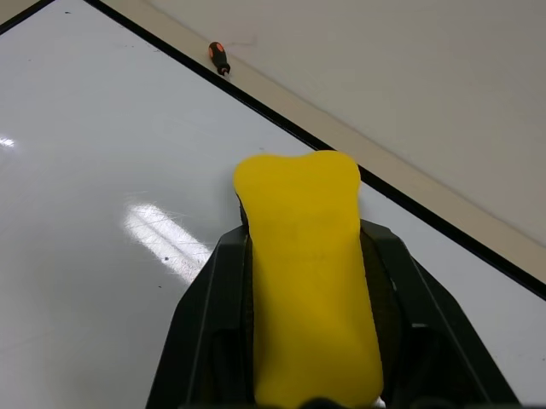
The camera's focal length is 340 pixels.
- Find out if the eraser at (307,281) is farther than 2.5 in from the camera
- yes
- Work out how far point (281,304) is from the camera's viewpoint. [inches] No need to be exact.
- 3 in
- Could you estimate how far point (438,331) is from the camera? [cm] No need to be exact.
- 6 cm
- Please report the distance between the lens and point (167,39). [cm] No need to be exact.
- 15 cm
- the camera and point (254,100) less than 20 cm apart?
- yes
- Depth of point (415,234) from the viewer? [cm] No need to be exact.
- 11 cm
